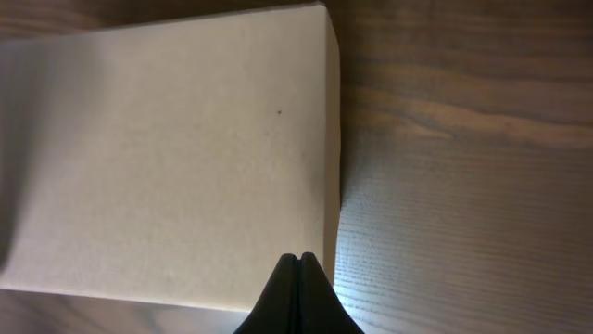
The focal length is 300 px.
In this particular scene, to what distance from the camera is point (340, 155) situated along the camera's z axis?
0.815 feet

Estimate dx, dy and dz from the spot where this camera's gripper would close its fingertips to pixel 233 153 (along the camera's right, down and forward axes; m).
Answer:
(-0.027, -0.040, 0.045)

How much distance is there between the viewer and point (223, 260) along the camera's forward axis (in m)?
0.13

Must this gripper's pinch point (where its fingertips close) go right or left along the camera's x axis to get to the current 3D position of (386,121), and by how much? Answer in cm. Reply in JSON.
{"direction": "right", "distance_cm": 7.4}

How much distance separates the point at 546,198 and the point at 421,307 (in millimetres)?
131

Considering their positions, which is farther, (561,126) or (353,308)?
(353,308)

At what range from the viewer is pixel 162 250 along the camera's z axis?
14.0cm

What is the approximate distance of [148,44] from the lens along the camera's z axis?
155mm

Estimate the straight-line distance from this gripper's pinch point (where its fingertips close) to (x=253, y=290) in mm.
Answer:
45

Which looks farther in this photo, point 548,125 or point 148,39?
point 548,125

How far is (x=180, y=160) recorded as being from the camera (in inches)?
5.64

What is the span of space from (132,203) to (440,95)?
8.60 inches

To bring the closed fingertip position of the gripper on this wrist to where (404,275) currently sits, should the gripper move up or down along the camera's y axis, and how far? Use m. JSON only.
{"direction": "down", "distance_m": 0.058}

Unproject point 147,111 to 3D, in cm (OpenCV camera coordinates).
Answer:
(-7.3, -2.7, 14.9)

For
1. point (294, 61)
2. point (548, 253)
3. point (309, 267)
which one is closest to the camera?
point (309, 267)

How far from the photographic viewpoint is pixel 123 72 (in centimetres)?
15.5

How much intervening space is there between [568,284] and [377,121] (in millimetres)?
194

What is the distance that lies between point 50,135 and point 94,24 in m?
0.17

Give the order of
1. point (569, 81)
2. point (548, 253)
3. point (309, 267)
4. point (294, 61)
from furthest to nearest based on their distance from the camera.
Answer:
point (548, 253), point (569, 81), point (294, 61), point (309, 267)

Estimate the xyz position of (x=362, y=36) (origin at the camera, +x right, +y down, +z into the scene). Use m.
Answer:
(0.053, -0.099, 0.230)

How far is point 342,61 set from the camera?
0.24 metres

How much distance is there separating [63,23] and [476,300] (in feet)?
1.45

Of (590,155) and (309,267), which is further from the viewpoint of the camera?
(590,155)

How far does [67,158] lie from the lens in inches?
6.09

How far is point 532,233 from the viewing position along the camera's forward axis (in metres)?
0.23

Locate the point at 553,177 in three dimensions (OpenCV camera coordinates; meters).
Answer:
(0.193, 0.009, 0.221)

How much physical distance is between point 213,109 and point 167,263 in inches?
2.97
